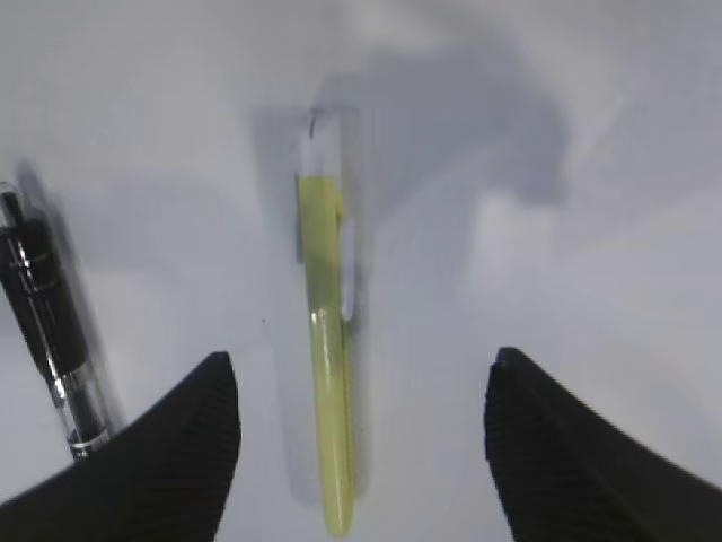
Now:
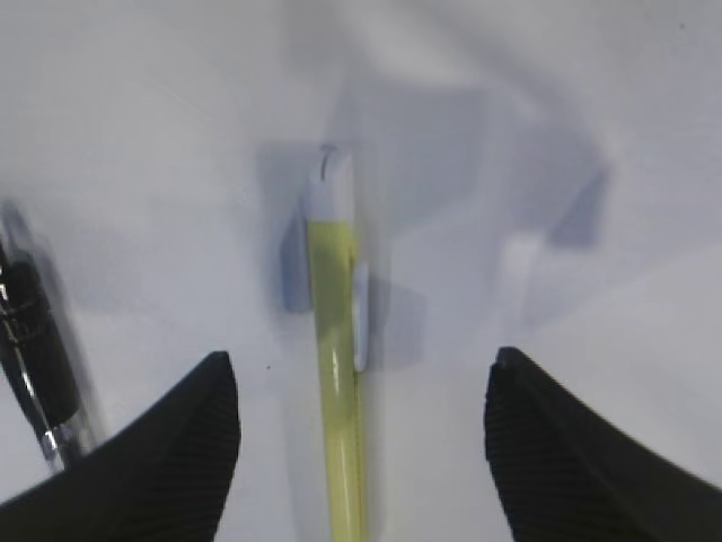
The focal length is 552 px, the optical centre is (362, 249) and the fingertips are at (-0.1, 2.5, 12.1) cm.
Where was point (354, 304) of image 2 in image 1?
[341, 261]
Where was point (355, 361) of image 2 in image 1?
[342, 313]
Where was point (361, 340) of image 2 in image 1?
[348, 293]
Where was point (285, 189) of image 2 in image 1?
[279, 149]
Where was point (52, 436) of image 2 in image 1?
[61, 384]
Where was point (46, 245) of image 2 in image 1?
[58, 204]
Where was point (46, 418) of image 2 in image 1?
[56, 367]
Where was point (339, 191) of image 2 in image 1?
[326, 148]
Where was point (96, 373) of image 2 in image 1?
[103, 328]
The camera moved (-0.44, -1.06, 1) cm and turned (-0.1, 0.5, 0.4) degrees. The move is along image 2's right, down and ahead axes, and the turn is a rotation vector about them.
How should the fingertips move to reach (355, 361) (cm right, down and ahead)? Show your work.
Same point in image 1: (342, 313)
Lens distortion: small
Corrected for the turn = (342, 313) rotated by (0.1, -0.5, -0.4) degrees = (338, 312)
Parallax in y = 312 − 361 = -49 px
Pixels from centre = 312 − 249 = 63 px
Depth = (focal length × move down − pixels from centre × move ahead) / parallax = (552 × (-1.06) − 63 × 1) / (-49) = (-585.12 − 63) / (-49) = -648.12 / (-49) = 13.2 cm
Right of the camera = (x − centre x) × depth / focal length = (355 − 362) × 13.2 / 552 = -0.2 cm
Down from the camera = (y − centre y) × depth / focal length = (361 − 249) × 13.2 / 552 = 2.7 cm
From the fingertips = (right, down, depth) − fingertips = (-0.2, 2.7, 13.2) − (-0.1, 2.5, 12.1) = (-0.1, 0.2, 1.1) cm
Between the fingers? maybe
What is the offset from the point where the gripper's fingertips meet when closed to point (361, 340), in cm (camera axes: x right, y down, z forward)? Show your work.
Same point in image 1: (348, 293)
Lens distortion: small
Corrected for the turn = (348, 293) rotated by (0.1, -0.5, -0.4) degrees = (343, 292)
Parallax in y = 292 − 340 = -48 px
Pixels from centre = 292 − 249 = 43 px
Depth = (focal length × move down − pixels from centre × move ahead) / parallax = (552 × (-1.06) − 43 × 1) / (-48) = (-585.12 − 43) / (-48) = -628.12 / (-48) = 13.1 cm
Right of the camera = (x − centre x) × depth / focal length = (361 − 362) × 13.1 / 552 = 0.0 cm
Down from the camera = (y − centre y) × depth / focal length = (340 − 249) × 13.1 / 552 = 2.2 cm
From the fingertips = (right, down, depth) − fingertips = (0.0, 2.2, 13.1) − (-0.1, 2.5, 12.1) = (0.1, -0.3, 1.0) cm
Between the fingers? maybe
